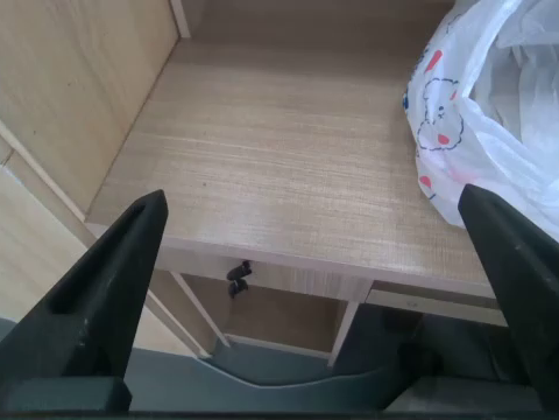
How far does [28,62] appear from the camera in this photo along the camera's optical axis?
31.0 centimetres

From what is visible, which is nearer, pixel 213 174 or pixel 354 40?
pixel 213 174

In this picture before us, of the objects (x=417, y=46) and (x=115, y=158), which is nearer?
(x=115, y=158)

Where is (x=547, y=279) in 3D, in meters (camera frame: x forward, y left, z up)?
(0.085, -0.060, -0.016)

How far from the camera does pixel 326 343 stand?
90.8 cm

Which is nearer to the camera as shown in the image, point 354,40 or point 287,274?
point 287,274

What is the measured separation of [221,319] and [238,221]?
563mm

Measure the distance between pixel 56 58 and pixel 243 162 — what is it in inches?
8.15

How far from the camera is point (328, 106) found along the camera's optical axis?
0.492m

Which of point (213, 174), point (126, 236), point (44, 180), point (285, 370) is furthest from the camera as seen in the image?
point (285, 370)

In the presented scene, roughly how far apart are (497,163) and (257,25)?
429mm

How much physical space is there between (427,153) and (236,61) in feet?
1.015

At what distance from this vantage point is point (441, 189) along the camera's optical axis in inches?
15.00

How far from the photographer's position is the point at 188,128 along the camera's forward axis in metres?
0.475

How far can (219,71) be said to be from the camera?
0.533 m

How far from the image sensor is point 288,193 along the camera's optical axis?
1.380ft

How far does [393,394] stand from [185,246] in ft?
2.662

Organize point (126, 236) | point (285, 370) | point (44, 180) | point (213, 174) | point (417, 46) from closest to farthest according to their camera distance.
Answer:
point (126, 236) < point (44, 180) < point (213, 174) < point (417, 46) < point (285, 370)

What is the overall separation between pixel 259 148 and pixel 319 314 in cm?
60.4

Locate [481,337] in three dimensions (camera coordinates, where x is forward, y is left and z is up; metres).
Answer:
(1.021, -0.544, -0.344)

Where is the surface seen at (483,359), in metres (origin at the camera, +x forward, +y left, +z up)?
(0.990, -0.534, -0.392)

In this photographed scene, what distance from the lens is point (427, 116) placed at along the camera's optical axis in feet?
1.231

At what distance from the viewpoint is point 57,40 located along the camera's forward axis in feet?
1.110
